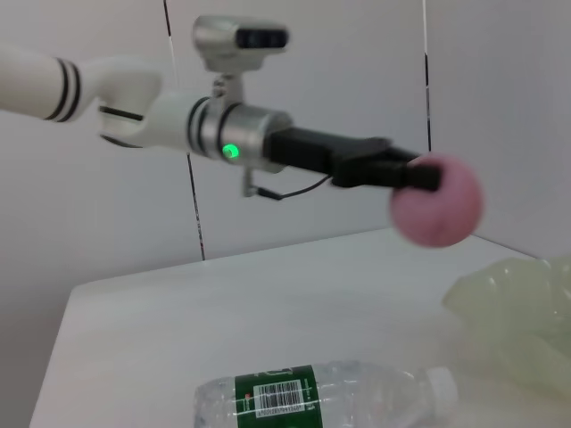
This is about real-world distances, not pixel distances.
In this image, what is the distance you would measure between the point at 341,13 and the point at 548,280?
1.659 ft

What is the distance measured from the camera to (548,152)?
665mm

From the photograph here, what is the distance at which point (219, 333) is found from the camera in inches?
23.03

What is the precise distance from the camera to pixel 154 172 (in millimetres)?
816

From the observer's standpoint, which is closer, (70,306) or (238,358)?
(238,358)

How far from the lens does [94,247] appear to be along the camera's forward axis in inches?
32.17

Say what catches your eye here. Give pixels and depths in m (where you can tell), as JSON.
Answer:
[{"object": "peach", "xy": [436, 201]}, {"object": "bottle", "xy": [330, 398], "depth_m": 0.357}]

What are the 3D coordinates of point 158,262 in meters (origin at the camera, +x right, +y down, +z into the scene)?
(-0.209, 0.074, 0.849)

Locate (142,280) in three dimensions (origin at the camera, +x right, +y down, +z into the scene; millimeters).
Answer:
(-217, 95, 789)

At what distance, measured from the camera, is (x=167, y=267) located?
2.807ft

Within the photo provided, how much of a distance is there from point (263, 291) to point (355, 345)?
0.198 meters

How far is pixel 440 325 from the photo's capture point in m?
0.553

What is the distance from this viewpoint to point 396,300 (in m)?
0.627

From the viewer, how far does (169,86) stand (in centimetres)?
78.5

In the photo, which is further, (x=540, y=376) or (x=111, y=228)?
(x=111, y=228)

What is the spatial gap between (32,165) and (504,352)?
25.92 inches

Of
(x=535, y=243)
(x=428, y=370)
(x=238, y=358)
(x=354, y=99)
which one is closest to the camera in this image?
(x=428, y=370)

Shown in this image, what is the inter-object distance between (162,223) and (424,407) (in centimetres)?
56.2
